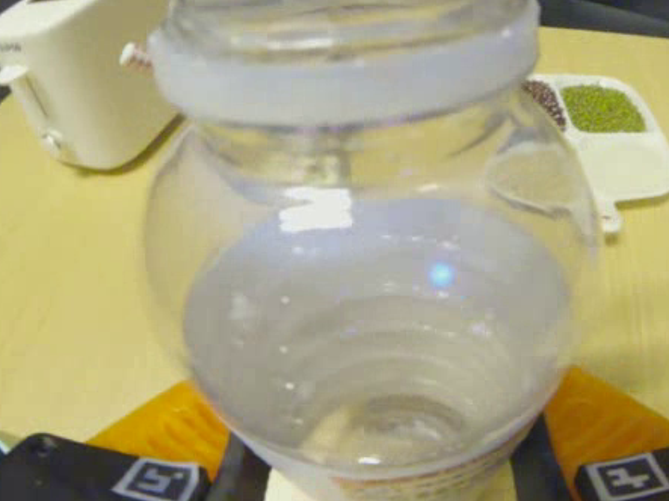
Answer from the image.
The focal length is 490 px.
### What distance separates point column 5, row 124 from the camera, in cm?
51.7 cm.

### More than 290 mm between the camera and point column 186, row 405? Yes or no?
No.

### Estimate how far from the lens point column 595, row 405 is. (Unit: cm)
10.4 cm.

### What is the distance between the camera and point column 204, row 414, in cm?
11.5 cm.

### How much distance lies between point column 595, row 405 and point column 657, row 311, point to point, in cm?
19.5 cm.

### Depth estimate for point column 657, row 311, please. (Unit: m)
0.252 m.

